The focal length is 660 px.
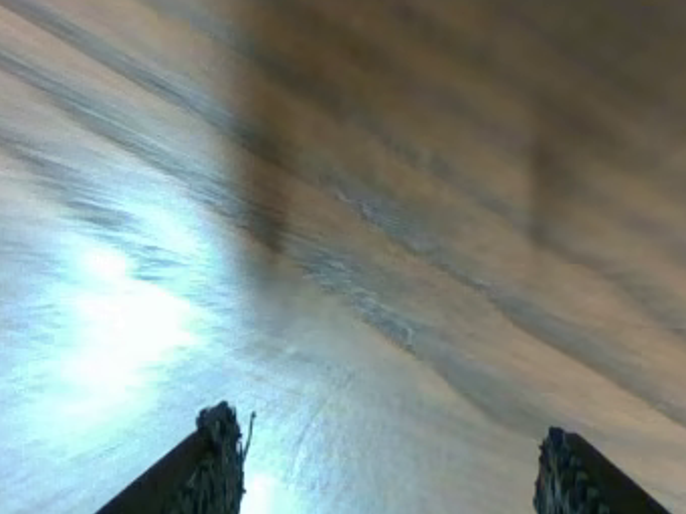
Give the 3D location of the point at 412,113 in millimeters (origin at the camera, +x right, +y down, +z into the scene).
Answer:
(12, -25, 113)

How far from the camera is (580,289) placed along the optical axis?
125 millimetres

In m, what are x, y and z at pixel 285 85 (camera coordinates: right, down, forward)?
(-0.010, -0.029, 0.111)

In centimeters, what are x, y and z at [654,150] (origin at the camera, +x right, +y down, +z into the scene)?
(5.8, -2.0, 11.7)

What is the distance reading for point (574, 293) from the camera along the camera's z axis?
0.125m

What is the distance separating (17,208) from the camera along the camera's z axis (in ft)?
0.383

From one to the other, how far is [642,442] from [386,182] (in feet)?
0.263

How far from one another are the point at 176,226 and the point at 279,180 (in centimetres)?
2.0

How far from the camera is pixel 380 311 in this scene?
0.125 m

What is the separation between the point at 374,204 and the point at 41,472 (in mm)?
85

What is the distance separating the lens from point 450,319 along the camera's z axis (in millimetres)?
126

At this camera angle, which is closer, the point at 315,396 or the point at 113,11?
the point at 113,11

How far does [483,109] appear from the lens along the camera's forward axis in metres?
0.114

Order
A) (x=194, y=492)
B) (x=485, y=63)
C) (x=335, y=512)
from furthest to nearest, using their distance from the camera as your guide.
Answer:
(x=335, y=512)
(x=485, y=63)
(x=194, y=492)

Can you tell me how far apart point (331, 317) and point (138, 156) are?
0.148 ft

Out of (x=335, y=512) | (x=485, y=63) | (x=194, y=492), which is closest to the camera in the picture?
(x=194, y=492)

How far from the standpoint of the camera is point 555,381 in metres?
0.131

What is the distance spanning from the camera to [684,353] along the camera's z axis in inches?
5.14

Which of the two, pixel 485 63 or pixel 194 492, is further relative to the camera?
pixel 485 63

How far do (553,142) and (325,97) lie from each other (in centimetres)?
4.2

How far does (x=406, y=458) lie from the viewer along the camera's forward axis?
0.446 feet
